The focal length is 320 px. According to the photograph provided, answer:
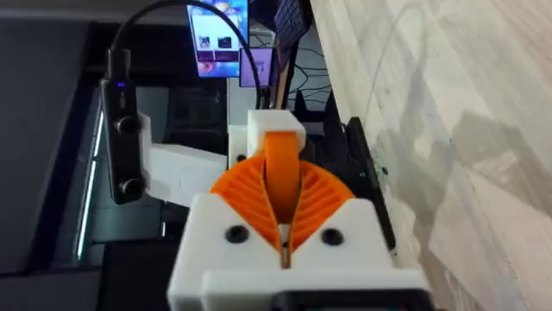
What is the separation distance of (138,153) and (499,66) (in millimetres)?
320

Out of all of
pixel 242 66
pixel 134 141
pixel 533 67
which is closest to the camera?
pixel 533 67

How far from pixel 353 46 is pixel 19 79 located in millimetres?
2679

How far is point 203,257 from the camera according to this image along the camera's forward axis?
132 mm

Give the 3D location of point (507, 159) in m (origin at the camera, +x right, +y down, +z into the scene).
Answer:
(0.165, 0.006, 0.228)

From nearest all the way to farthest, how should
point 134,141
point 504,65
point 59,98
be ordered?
1. point 504,65
2. point 134,141
3. point 59,98

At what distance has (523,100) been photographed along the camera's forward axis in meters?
0.22

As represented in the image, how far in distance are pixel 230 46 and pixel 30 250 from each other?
1720 millimetres

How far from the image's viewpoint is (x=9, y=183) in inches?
78.35

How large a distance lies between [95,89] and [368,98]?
2.96 metres

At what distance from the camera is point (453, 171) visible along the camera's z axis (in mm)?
285

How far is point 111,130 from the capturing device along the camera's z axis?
0.957 ft

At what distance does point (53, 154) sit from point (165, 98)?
1051mm

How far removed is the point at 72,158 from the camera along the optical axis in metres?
2.43

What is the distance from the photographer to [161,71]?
9.243 ft

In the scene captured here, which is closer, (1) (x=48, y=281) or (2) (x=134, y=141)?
(2) (x=134, y=141)

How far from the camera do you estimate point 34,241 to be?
194.7 cm

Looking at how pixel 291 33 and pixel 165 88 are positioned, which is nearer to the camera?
pixel 291 33

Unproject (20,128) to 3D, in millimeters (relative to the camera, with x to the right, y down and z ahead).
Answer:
(-1767, -155, 2143)

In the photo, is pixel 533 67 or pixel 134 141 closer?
pixel 533 67

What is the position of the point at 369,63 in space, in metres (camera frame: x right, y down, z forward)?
(0.130, -0.127, 0.457)

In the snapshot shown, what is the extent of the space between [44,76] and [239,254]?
2879mm

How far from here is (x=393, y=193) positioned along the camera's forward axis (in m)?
0.39
